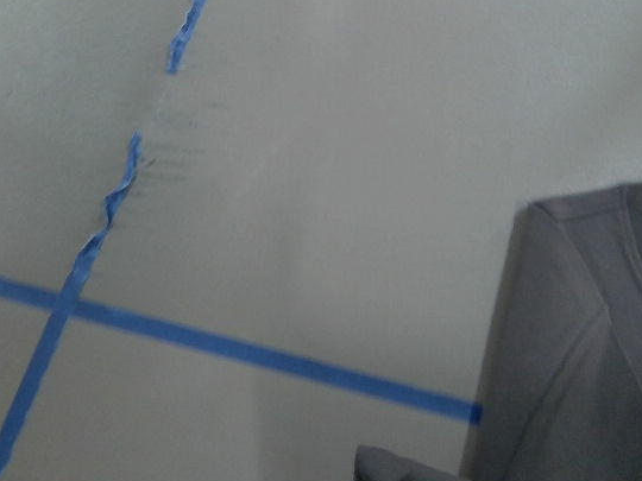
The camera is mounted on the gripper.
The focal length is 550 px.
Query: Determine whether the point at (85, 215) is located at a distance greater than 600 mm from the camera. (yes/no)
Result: No.
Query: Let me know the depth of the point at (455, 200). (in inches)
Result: 12.5 in.
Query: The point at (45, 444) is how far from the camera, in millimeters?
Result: 266 mm.
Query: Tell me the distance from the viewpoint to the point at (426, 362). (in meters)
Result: 0.285 m.
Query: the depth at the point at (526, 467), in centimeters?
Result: 26.8 cm.
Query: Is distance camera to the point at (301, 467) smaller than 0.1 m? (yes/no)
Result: No.
